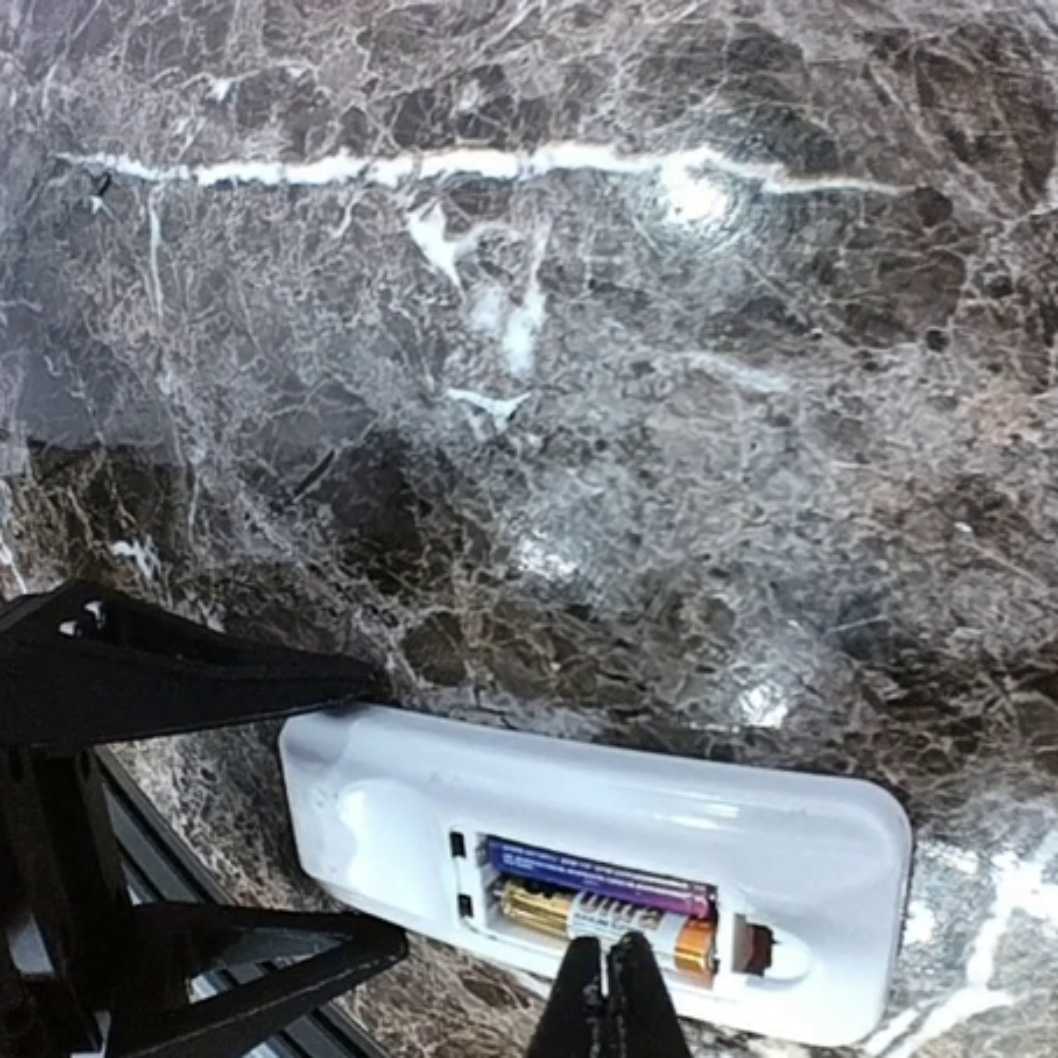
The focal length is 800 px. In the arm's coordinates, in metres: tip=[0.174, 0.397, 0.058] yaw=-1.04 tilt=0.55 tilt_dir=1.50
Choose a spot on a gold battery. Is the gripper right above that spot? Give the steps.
Gold battery: at (567, 914)
Going straight down, the gripper lands at: (687, 871)
Gap right in the image ≈ -0.023 m
Gap up in the image ≈ -0.015 m
Image right, in the arm's axes = (cos(yaw), sin(yaw)) = (cos(-1.04), sin(-1.04)) = (0.506, -0.862)
Image up, in the arm's axes = (-sin(yaw), cos(yaw)) = (0.862, 0.506)
Move = gap right × image right + gap up × image up = -0.023 × (0.506, -0.862) + (-0.015) × (0.862, 0.506) = (-0.025, 0.012) m
New position = tip + move = (0.174, 0.397) + (-0.025, 0.012) = (0.149, 0.409) m
Distance to move = √((-0.025)² + 0.012²) = 0.028 m
Lined up (within 0.02 m)? 0.028 ≥ 0.02, so no
